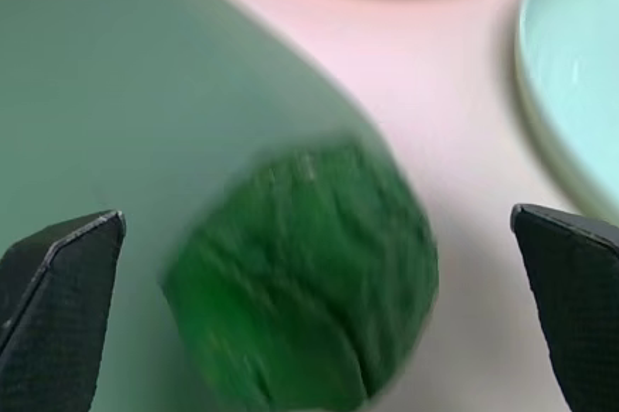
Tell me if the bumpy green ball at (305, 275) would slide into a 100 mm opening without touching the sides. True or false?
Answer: True
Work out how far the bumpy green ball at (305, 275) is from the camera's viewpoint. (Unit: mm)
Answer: 95 mm
